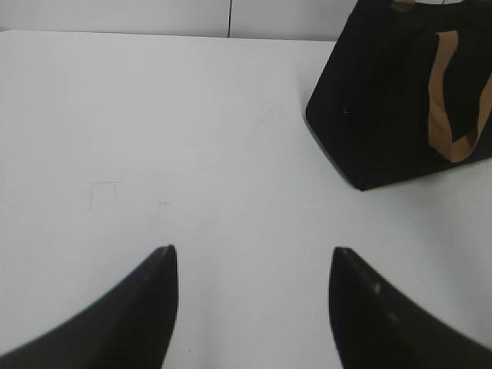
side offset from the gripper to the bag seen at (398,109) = right by 15 cm
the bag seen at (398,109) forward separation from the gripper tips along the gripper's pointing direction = 28 cm
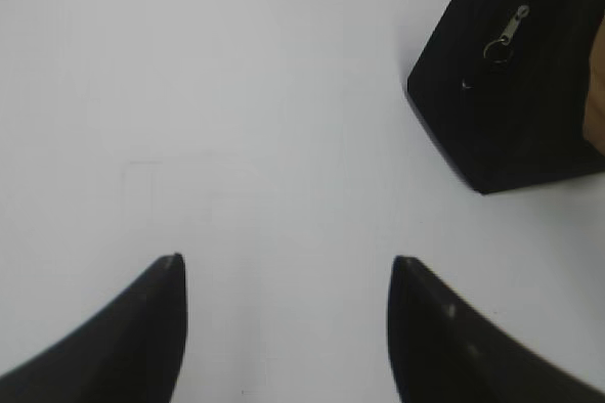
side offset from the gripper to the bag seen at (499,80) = right by 17 cm
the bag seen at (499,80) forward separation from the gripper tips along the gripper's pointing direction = 30 cm
